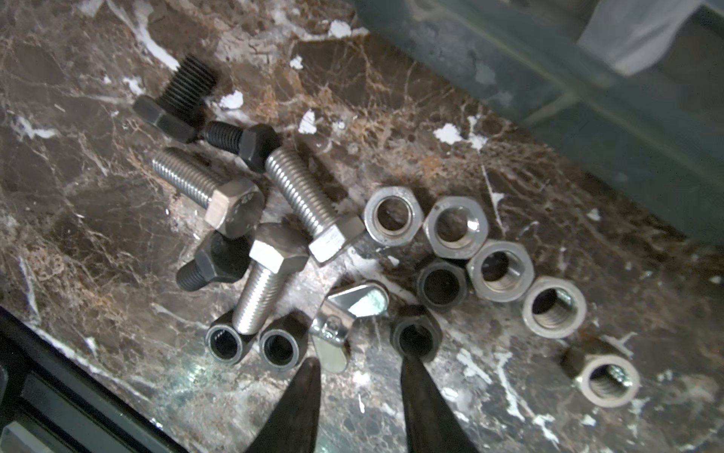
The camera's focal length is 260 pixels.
Input: A puck slides from the black bolt near (172, 112) horizontally toward the left border of the image. Will it go over the image's central vertical line?
Output: No
Input: Would the left-right distance between the small silver nut near (458, 249) and the black bolt near (172, 112) start shrinking if the small silver nut near (458, 249) rolled toward the right of the picture?
Output: No
